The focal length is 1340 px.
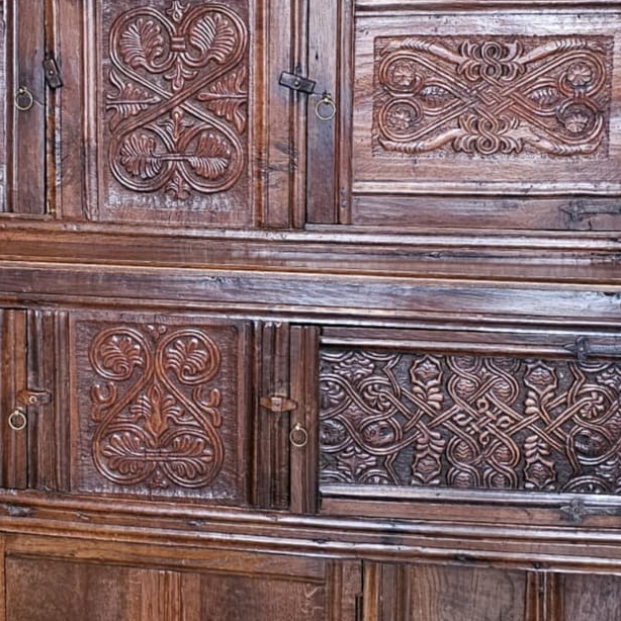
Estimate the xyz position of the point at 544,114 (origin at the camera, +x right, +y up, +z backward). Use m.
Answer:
(0.40, 0.33, -2.32)

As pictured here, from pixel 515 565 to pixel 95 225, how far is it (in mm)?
954

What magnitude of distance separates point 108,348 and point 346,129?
0.56 m

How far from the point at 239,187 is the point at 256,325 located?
299mm

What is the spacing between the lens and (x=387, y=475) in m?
2.26

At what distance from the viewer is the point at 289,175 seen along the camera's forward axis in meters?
2.37

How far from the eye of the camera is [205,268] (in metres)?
2.19

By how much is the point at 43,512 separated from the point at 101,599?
0.19 meters

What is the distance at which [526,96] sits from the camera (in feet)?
7.61

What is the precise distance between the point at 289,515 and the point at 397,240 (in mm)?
513

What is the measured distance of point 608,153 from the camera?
2.32 metres

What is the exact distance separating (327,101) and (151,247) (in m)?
0.40

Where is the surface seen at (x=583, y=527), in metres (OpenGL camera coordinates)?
(0.45, -0.36, -2.22)

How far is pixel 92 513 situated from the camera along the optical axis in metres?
2.31

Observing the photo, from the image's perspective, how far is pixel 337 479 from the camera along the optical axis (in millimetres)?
2265

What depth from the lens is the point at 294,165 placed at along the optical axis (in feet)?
7.76

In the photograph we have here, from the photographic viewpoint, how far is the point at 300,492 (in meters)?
2.26

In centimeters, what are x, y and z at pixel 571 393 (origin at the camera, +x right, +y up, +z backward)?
(42, -14, -219)
